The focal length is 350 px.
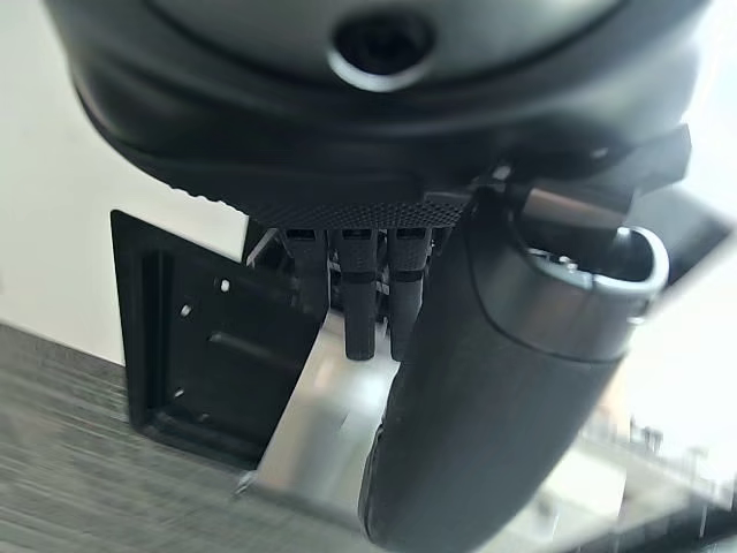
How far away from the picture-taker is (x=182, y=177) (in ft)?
0.20

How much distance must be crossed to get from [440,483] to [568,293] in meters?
0.05

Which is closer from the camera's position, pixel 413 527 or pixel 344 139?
pixel 344 139

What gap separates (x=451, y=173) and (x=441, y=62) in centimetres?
1.7

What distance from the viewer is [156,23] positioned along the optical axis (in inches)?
1.59

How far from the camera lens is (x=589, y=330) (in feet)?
0.17

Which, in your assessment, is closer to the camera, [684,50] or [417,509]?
[684,50]

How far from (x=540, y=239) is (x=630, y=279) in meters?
0.01

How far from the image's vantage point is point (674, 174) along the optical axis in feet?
0.18

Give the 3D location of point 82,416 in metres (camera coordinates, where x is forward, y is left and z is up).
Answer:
(0.603, 0.532, -0.221)

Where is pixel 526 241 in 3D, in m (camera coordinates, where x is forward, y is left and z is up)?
(0.056, -0.023, 0.008)

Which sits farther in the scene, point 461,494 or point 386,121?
point 461,494

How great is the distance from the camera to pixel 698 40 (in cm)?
4.1

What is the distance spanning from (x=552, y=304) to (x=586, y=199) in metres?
0.02

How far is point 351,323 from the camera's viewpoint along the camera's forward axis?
0.16m

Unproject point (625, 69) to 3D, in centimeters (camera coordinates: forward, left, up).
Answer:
(4.3, -3.0, 2.7)

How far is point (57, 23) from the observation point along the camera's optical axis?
0.138 ft

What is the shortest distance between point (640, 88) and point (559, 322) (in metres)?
0.03

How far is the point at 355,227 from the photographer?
89 mm

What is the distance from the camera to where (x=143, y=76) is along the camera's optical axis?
0.152ft

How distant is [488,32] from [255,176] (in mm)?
41
